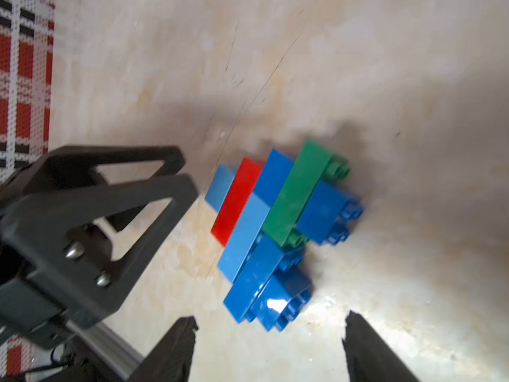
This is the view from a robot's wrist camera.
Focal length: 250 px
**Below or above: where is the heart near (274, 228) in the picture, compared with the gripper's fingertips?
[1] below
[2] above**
2

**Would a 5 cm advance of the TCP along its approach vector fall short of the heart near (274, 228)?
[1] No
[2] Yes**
2

